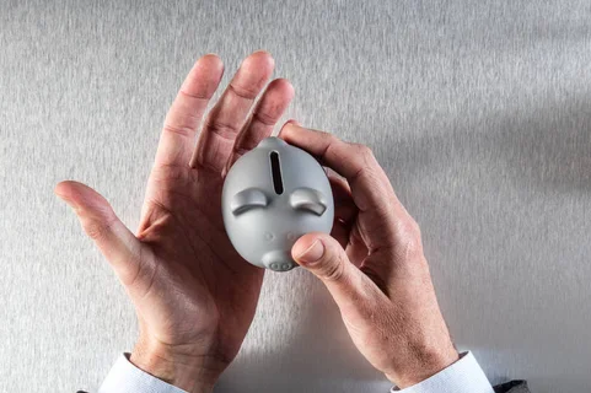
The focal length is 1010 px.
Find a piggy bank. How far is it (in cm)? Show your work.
Pixel: (275, 203)
Endpoints: (257, 265), (291, 145)
Size in pixels = sqrt((291 - 257)**2 + (265 - 145)**2) = 125 px
Physical size ~ 7.3 cm
Distance = focal length * physical size / size in pixels = 1010 * 7.3 / 125 = 59.0 cm
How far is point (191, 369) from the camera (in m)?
0.667
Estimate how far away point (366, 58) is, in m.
0.709
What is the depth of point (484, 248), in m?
0.710
